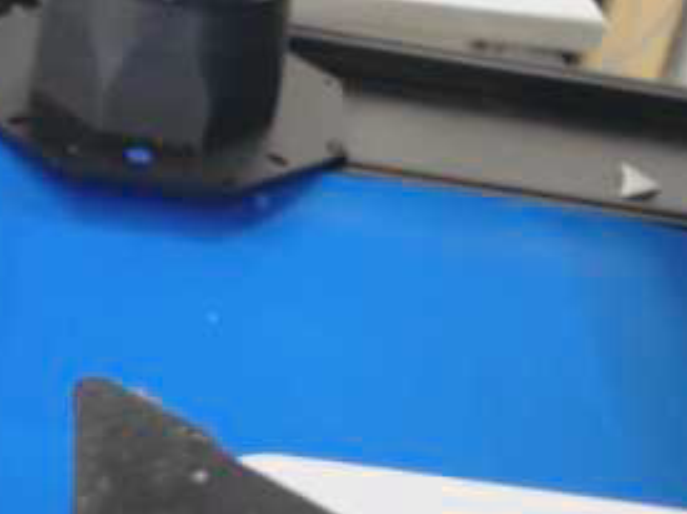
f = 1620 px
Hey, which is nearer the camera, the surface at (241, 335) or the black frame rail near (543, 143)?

surface at (241, 335)

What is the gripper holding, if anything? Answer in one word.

nothing

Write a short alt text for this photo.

A blurry close view of a bright blue surface with a dark rail and a black base at its edge.

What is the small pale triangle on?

the dark rail

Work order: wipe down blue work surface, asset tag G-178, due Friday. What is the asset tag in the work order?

G-178

